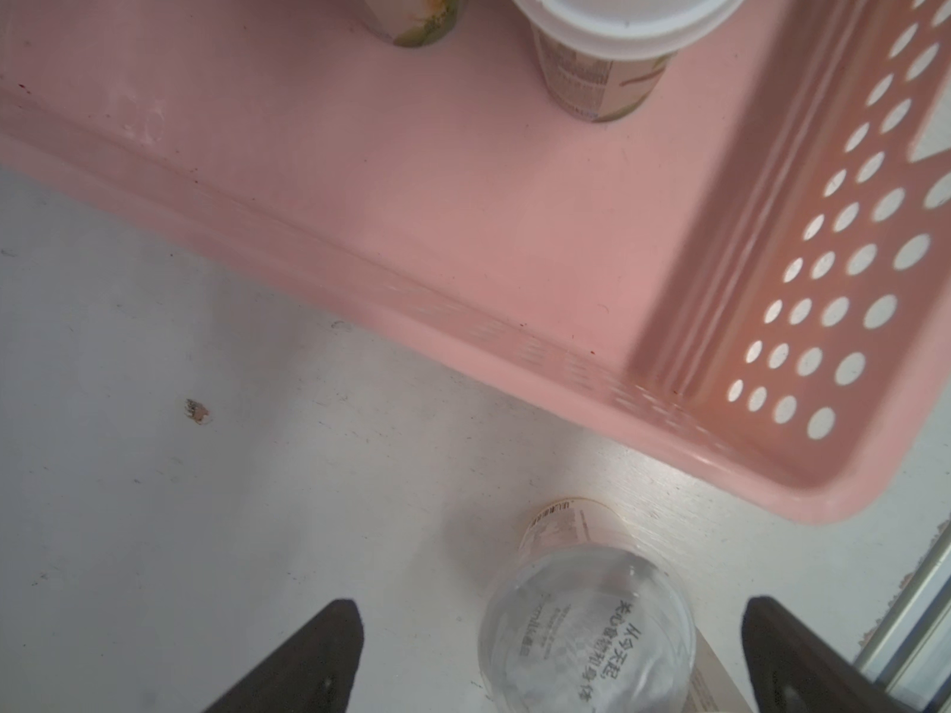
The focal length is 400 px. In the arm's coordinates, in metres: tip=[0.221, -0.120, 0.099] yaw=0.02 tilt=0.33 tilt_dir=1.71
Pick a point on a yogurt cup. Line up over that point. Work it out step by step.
Yogurt cup: at (606, 43)
Spot straight below the gripper: (533, 469)
Error right in the picture ≈ 0.019 m
Error up in the picture ≈ 0.125 m
Picture right, in the arm's axes = (cos(yaw), sin(yaw)) = (cos(0.02), sin(0.02)) = (1.000, 0.020)
Picture up, in the arm's axes = (-sin(yaw), cos(yaw)) = (-0.020, 1.000)
Move = error right * picture right + error up * picture up = 0.019 * (1.000, 0.020) + 0.125 * (-0.020, 1.000) = (0.017, 0.125) m
Goal = tip + move = (0.221, -0.120) + (0.017, 0.125) = (0.238, 0.005) m
Distance to move = sqrt(0.017^2 + 0.125^2) = 0.126 m
Lined up already (within 0.02 m)? 0.126 >= 0.02, so no
